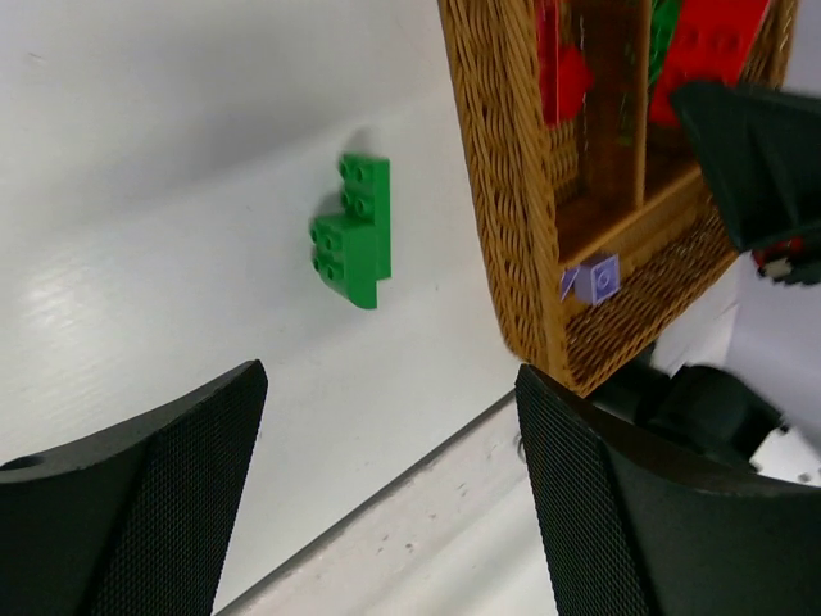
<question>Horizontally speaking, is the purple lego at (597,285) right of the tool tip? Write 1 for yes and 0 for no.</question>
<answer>1</answer>
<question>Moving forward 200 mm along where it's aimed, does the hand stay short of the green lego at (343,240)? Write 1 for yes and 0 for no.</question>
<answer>0</answer>
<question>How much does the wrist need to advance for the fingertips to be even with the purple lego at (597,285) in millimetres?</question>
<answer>189 mm.</answer>
